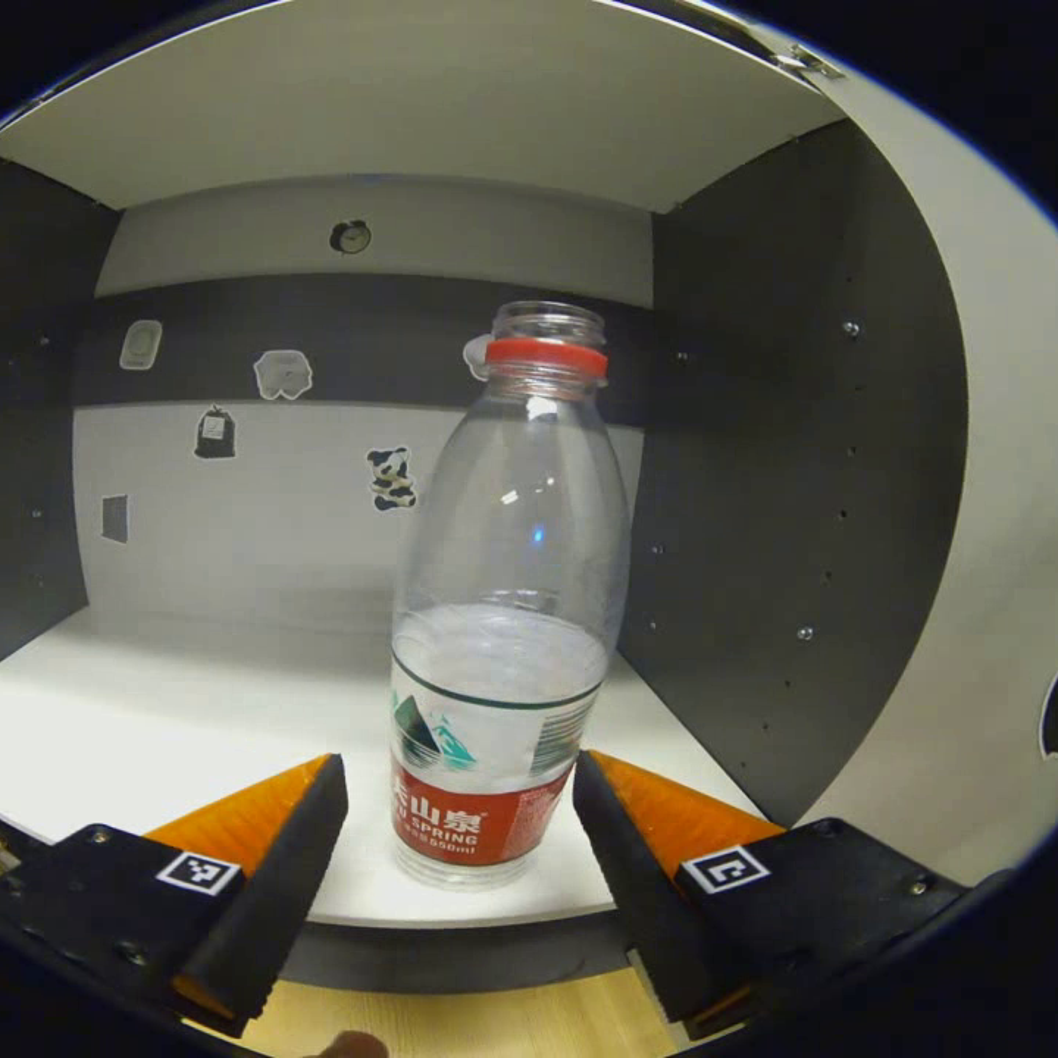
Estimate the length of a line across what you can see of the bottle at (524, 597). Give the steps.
Actual size ≈ 5.7 cm
Edge pixels: (399, 582), (622, 609)
Size in the image = √((622 - 399)² + (609 - 582)²) = 225 px
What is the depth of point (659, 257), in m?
0.303
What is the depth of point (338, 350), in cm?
31.5
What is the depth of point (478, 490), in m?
0.107
